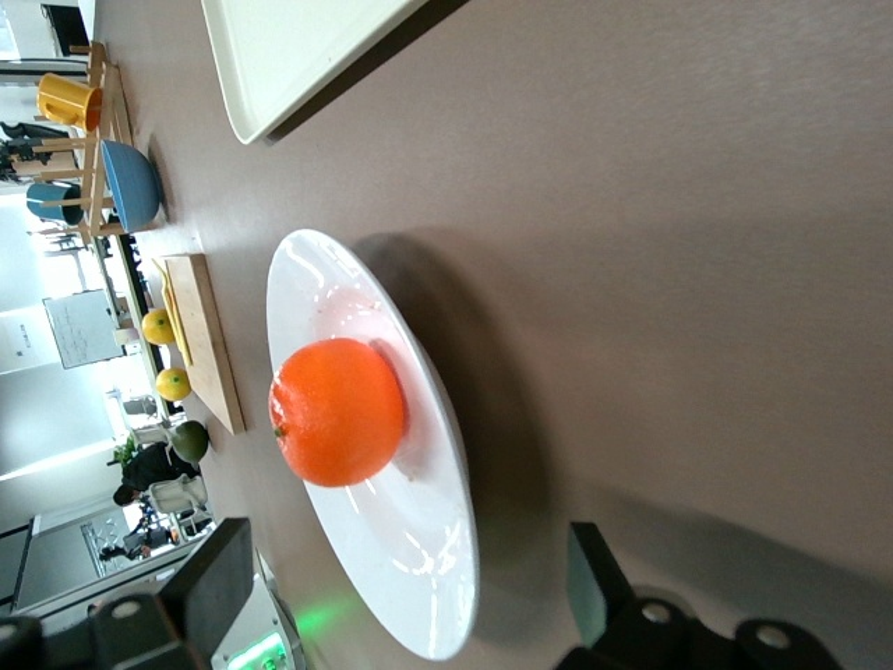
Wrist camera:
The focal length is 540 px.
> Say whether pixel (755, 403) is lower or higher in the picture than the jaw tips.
Higher.
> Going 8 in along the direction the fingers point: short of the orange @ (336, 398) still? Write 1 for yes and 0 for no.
0
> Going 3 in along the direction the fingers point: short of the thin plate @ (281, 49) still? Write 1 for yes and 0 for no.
1
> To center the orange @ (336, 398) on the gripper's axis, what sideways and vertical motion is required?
Left: 41 mm; up: 21 mm.
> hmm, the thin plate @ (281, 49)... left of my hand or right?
Left.
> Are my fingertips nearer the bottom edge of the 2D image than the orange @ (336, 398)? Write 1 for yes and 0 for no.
1.
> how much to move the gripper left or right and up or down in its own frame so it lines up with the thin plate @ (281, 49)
Left: 85 mm; up: 207 mm.
